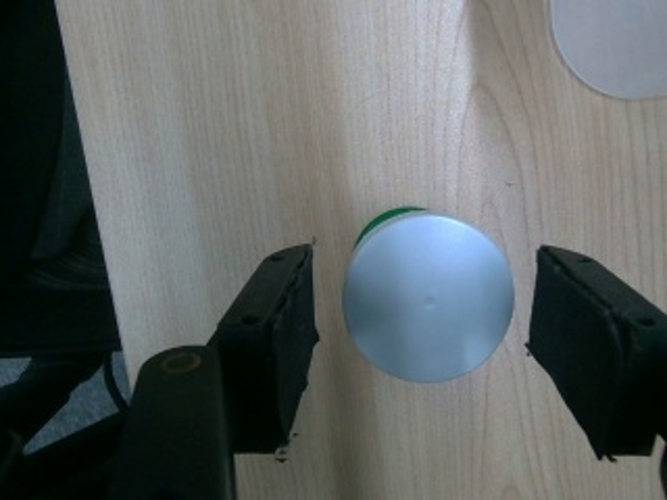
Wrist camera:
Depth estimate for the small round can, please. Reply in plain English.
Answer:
10.2 cm.
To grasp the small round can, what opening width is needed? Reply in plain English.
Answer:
It measures about 3.8 cm.
